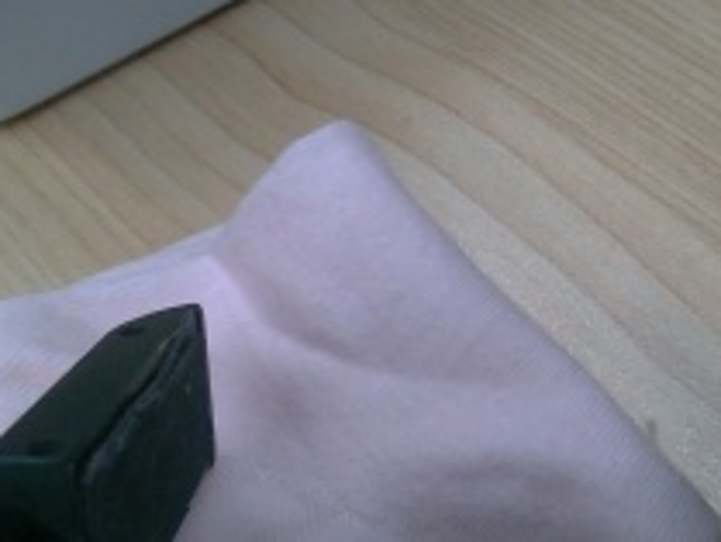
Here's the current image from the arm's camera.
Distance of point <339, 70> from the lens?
approx. 159 mm
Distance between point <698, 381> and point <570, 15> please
approx. 87 mm
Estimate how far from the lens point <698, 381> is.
approx. 124 mm
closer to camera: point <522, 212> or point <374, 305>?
point <374, 305>
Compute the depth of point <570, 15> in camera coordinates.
approx. 165 mm
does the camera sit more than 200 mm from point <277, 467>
nope
